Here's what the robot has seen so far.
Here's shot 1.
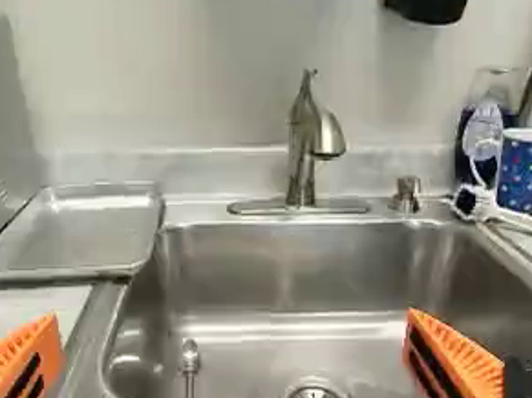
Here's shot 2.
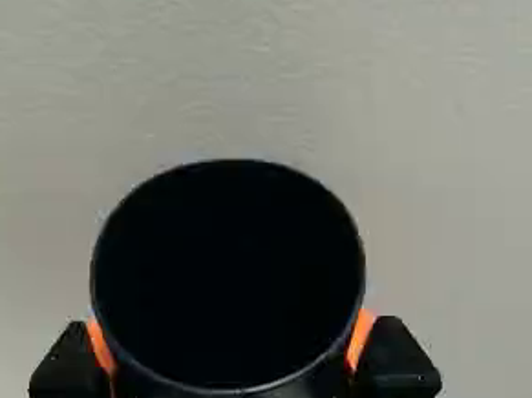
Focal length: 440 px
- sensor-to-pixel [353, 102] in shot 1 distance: 86.2 cm
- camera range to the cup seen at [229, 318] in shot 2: 16.0 cm
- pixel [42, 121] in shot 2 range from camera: 15.5 cm
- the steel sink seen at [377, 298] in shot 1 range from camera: 81.3 cm
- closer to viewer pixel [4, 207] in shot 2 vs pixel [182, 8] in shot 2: Pixel [182, 8] in shot 2
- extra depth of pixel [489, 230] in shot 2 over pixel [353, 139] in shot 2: 2.9 cm
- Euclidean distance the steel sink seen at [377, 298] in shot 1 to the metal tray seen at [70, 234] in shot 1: 54.9 cm
